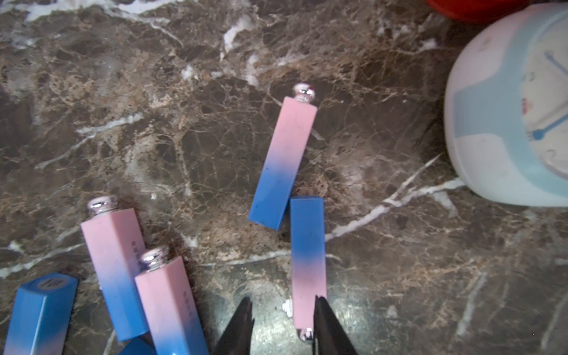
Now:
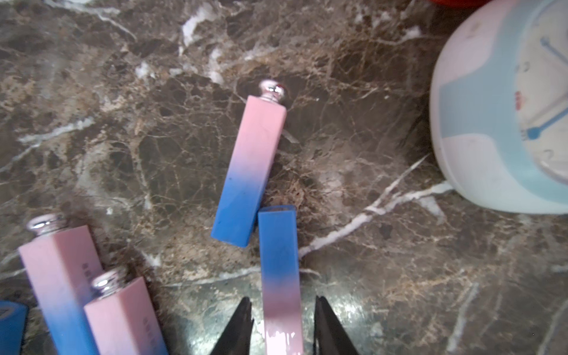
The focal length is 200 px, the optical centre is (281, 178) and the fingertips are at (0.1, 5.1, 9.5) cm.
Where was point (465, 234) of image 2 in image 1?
[475, 227]
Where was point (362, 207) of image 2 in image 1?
[381, 199]
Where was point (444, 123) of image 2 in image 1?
[457, 124]
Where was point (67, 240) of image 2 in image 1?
[121, 219]
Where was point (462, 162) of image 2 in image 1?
[473, 158]
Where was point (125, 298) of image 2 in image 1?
[170, 272]
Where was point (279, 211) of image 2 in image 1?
[310, 199]
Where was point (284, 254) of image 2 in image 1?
[313, 238]
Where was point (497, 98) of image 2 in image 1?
[506, 103]
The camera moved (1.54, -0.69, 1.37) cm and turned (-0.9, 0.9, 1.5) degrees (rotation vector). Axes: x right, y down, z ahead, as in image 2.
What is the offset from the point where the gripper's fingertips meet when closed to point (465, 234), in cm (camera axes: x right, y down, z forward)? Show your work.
Same point in image 1: (475, 227)
Lens distortion: small
Corrected for the turn = (475, 227) rotated by (0.9, -0.9, -1.5) degrees = (469, 218)
Disparity in y = 218 - 234 = -16 px
Pixels from centre = 218 - 178 = 40 px
Depth = (focal length * move down - pixels from centre * move ahead) / disparity = (200 * (-0.69) - 40 * 1.37) / (-16) = (-138 - 54.8) / (-16) = -192.8 / (-16) = 12.1 cm
Right of the camera ~ 11.2 cm
Down from the camera ~ 3.2 cm
From the fingertips = (right, down, depth) - fingertips = (11.2, 3.2, 12.1) - (0.1, 5.1, 9.5) = (11.1, -1.9, 2.6) cm
Would the fingertips close on that exact spot? no
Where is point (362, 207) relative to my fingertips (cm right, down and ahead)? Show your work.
Same point in image 1: (381, 199)
Lens distortion: small
Corrected for the turn = (381, 199) rotated by (0.9, -0.9, -1.5) degrees = (377, 193)
Disparity in x = 377 - 362 = 15 px
Pixels from centre = 377 - 281 = 96 px
Depth = (focal length * move right - pixels from centre * move ahead) / disparity = (200 * 1.54 - 96 * 1.37) / 15 = (308 - 131.52) / 15 = 176.48 / 15 = 11.8 cm
Right of the camera = (x - centre x) * depth / focal length = (362 - 281) * 11.8 / 200 = 4.8 cm
Down from the camera = (y - centre y) * depth / focal length = (207 - 178) * 11.8 / 200 = 1.7 cm
From the fingertips = (right, down, depth) - fingertips = (4.8, 1.7, 11.8) - (0.1, 5.1, 9.5) = (4.7, -3.4, 2.3) cm
Would the fingertips close on that exact spot? no
